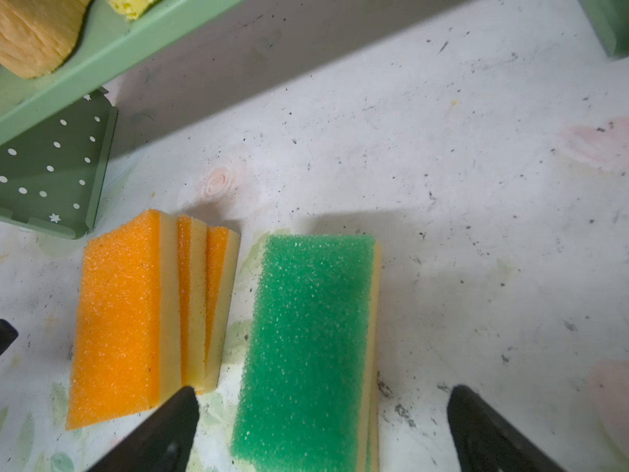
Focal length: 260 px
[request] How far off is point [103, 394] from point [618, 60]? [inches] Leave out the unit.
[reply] 14.0
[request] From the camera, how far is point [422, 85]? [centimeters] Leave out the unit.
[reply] 20.6
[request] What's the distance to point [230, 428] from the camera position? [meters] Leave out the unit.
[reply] 0.184
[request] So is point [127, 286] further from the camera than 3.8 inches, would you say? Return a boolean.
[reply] true
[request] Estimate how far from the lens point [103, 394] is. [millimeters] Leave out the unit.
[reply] 153
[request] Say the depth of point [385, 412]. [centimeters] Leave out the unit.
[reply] 14.9
